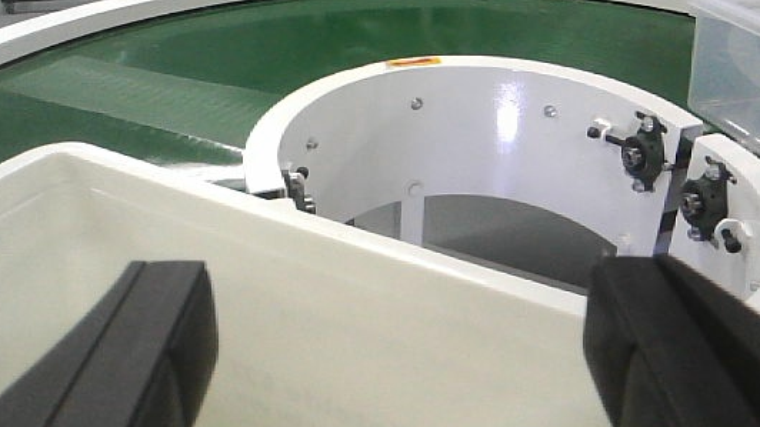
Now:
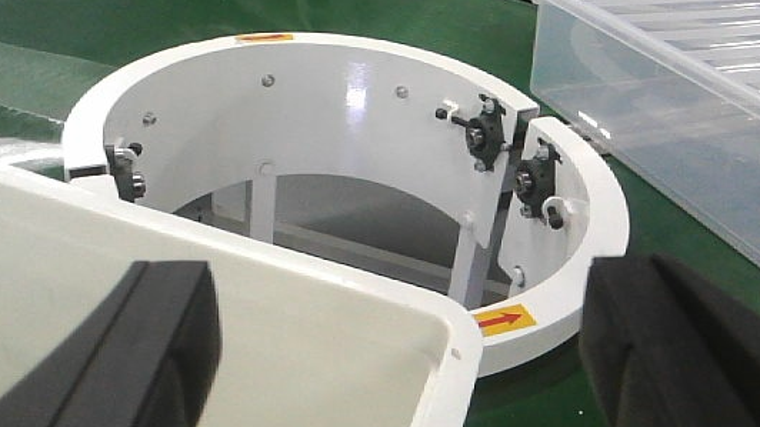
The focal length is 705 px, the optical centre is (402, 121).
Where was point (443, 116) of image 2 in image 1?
[596, 135]
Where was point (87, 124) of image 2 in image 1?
[264, 150]
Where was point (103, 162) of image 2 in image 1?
[282, 185]
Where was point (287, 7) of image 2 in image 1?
[426, 31]
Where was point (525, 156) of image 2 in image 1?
[691, 176]
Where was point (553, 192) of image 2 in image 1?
[726, 213]
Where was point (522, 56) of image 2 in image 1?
[672, 70]
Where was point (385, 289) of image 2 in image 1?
hidden
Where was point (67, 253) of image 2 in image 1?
[300, 275]
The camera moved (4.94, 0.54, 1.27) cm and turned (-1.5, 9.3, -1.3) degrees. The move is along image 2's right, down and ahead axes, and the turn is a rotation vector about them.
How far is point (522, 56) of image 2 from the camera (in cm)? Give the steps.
In image 1: (672, 70)
Lens distortion: small
Without the rotation = (672, 70) rotated by (1.5, -9.3, 1.3) degrees = (549, 59)
Parallax in x = 549 - 522 = 27 px
Pixels from centre = 549 - 402 = 147 px
Depth = (focal length * move right - pixels from centre * move ahead) / parallax = (705 * 4.94 - 147 * 1.27) / 27 = (3482.7 - 186.69) / 27 = 3296.01 / 27 = 122.1 cm
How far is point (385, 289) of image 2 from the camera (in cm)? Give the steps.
In image 1: hidden, so can't triangulate
Depth by eye ≈ 31.4 cm
